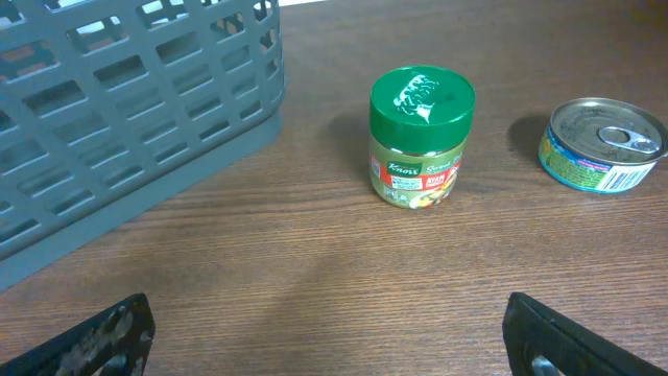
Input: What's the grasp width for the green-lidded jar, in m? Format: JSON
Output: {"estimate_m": 0.060}
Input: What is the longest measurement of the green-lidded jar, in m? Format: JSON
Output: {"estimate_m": 0.102}
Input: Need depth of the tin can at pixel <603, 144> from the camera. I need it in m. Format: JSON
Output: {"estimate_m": 0.245}
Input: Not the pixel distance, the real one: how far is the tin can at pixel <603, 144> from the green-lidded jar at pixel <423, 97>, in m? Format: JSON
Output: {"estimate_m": 0.146}
